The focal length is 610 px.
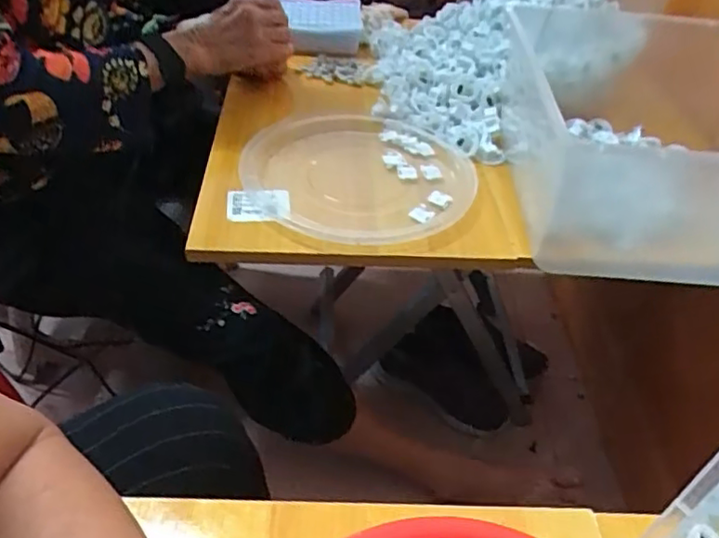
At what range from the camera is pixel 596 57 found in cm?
75.3

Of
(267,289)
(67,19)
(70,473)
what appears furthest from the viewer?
(267,289)

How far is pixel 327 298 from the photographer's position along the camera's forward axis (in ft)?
3.594

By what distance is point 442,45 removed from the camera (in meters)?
0.859

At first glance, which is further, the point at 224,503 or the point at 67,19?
the point at 67,19

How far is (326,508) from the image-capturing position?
372 mm

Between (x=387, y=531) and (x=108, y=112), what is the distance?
474mm

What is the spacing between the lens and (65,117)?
0.581m

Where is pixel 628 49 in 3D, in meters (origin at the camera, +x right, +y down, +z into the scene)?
(0.331, -0.271, 0.757)

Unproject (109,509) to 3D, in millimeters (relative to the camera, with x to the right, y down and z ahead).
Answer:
(-124, 120, 305)

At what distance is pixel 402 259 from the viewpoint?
0.558m

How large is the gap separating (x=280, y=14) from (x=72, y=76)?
0.759ft

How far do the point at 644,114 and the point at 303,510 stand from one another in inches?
25.75

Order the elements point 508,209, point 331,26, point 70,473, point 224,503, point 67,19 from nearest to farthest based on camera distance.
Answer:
point 70,473
point 224,503
point 508,209
point 67,19
point 331,26

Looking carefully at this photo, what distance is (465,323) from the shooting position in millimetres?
870

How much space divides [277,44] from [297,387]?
1.320 feet

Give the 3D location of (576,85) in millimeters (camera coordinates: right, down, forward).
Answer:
(265, -224, 751)

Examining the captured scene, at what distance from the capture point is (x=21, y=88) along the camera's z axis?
1.796 feet

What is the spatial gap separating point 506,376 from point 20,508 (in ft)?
2.615

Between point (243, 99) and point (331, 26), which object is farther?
point (331, 26)

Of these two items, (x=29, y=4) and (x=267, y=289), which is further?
(x=267, y=289)

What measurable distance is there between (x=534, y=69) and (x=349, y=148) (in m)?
0.261

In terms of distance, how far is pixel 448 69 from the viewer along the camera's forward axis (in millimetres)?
788
